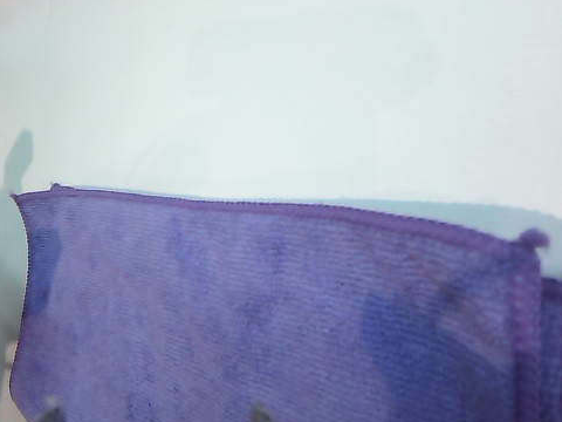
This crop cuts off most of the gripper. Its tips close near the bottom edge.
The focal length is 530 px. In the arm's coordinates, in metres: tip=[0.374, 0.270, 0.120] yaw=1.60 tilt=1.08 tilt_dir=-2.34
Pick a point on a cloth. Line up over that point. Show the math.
Cloth: pixel (382, 332)
Going straight down, the gripper lands at: (403, 370)
Gap right in the picture: about -0.006 m
Gap up in the picture: about 0.009 m
Picture right, in the arm's axes = (cos(yaw), sin(yaw)) = (cos(1.60), sin(1.60)) = (-0.029, 1.000)
Picture up, in the arm's axes = (-sin(yaw), cos(yaw)) = (-1.000, -0.029)
Move = gap right * picture right + gap up * picture up = -0.006 * (-0.029, 1.000) + 0.009 * (-1.000, -0.029) = (-0.009, -0.006) m
New position = tip + move = (0.374, 0.270) + (-0.009, -0.006) = (0.365, 0.264) m
Length of the move = sqrt((-0.009)^2 + (-0.006)^2) = 0.011 m
Lined up before moving (within 0.02 m)? 0.011 < 0.02, so yes
